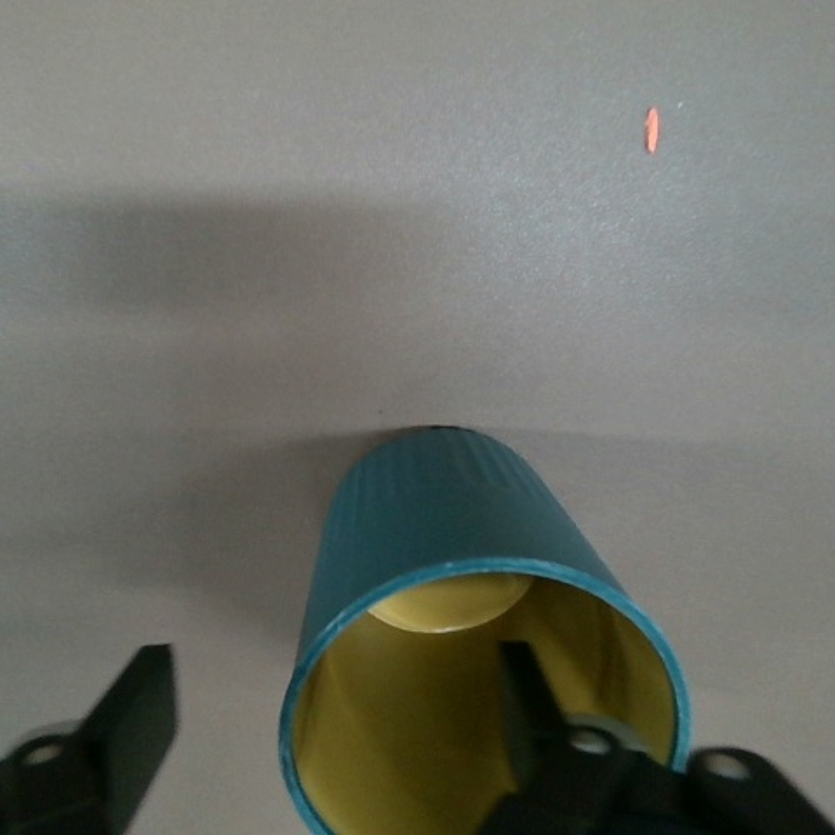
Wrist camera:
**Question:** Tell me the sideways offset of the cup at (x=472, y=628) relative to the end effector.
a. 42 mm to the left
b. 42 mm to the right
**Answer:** b

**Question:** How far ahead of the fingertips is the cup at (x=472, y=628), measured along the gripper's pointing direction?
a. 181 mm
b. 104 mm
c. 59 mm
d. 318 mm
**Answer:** c

